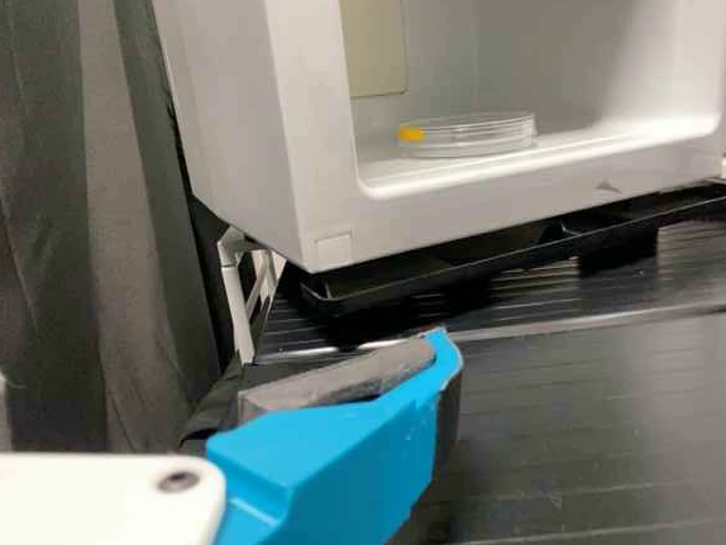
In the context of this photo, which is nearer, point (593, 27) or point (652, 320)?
point (652, 320)

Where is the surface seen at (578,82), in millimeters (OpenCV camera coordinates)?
(174, -153, 461)

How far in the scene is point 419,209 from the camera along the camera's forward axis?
0.284m

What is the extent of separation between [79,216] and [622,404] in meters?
0.674

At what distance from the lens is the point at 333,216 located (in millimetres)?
264

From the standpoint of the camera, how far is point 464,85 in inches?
22.18

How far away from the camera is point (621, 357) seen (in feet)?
0.788

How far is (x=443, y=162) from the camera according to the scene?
0.349 m

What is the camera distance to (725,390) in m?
0.211

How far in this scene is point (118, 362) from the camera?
77.2cm

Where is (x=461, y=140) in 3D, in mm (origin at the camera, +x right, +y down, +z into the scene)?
(61, -82, 355)

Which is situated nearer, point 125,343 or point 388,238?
point 388,238

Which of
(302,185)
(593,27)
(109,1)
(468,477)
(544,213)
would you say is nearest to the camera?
(468,477)

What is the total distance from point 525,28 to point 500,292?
0.971 ft

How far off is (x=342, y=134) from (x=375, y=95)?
29.8cm

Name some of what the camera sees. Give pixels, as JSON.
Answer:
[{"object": "dish", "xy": [467, 130]}]

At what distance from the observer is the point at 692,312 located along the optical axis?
27.6cm

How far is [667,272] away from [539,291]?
0.075 m
